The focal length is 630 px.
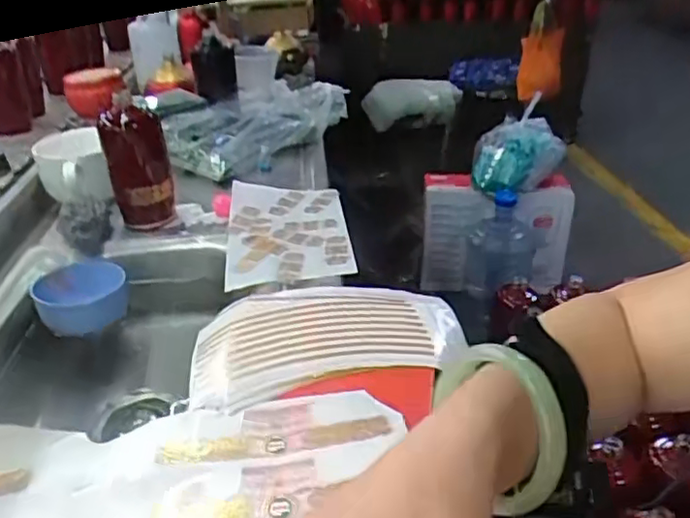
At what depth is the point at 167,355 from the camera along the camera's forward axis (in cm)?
82.5

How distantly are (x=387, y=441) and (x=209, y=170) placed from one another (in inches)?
24.64

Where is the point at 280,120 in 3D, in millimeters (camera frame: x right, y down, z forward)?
(-122, -262, 1186)

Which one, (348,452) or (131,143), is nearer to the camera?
(348,452)

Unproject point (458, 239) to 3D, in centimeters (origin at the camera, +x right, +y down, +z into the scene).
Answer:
(39.2, -6.8, 215.3)

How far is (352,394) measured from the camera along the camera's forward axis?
567 mm

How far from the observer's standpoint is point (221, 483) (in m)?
0.474

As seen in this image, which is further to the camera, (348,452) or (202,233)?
(202,233)

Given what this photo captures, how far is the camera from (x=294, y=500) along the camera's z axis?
458 mm

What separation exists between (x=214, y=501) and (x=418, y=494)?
0.296 m

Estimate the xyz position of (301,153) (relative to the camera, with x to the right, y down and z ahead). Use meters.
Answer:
(-0.081, -0.197, 1.173)

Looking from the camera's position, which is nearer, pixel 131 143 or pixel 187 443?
pixel 187 443

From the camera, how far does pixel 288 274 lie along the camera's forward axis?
0.767 meters

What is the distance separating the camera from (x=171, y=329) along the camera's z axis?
2.729 feet

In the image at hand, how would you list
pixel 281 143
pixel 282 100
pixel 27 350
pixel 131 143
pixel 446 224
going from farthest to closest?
pixel 446 224, pixel 282 100, pixel 281 143, pixel 131 143, pixel 27 350

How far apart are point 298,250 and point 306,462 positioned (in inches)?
14.36

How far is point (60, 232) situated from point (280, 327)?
40.3 centimetres

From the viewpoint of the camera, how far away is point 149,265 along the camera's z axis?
2.864ft

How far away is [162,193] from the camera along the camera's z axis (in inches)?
35.36

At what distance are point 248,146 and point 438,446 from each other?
0.958 meters

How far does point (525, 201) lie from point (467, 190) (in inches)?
7.21

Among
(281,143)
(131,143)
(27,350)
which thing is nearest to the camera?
(27,350)

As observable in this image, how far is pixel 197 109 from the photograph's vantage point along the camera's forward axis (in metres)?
1.159
